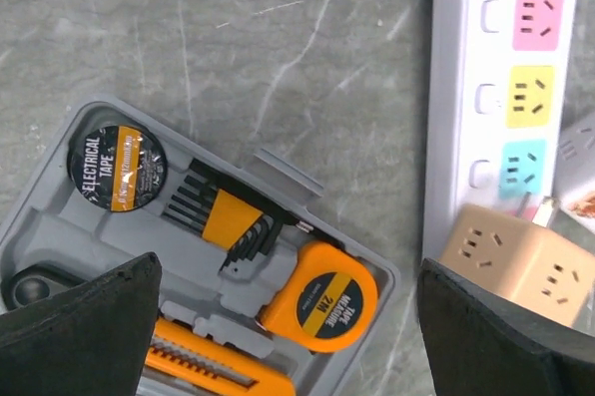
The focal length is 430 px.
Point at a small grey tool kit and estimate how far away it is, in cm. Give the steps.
Pixel: (277, 289)
Endpoints: (30, 180), (351, 372)
Size in pixels = sqrt((351 - 30)^2 + (372 - 180)^2) = 374 px
Physical size ≈ 20.2 cm
Depth = focal length * physical size / size in pixels = 430 * 20.2 / 374 = 23.2 cm
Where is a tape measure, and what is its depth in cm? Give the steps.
Pixel: (320, 310)
Endpoints: (299, 344), (352, 258)
Size in pixels = sqrt((352 - 299)^2 + (344 - 258)^2) = 101 px
Physical size ≈ 5.8 cm
Depth = focal length * physical size / size in pixels = 430 * 5.8 / 101 = 24.7 cm
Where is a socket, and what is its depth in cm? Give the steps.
Pixel: (532, 78)
Endpoints: (528, 127), (532, 66)
Size in pixels = sqrt((532 - 528)^2 + (127 - 66)^2) = 61 px
Physical size ≈ 3.4 cm
Depth = focal length * physical size / size in pixels = 430 * 3.4 / 61 = 24.0 cm
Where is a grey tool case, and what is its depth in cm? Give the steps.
Pixel: (59, 232)
Endpoints: (30, 179), (352, 372)
Size in pixels = sqrt((352 - 30)^2 + (372 - 179)^2) = 375 px
Physical size ≈ 20.2 cm
Depth = focal length * physical size / size in pixels = 430 * 20.2 / 375 = 23.2 cm
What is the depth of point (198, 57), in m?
0.232
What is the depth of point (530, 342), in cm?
7.7
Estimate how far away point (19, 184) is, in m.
0.215
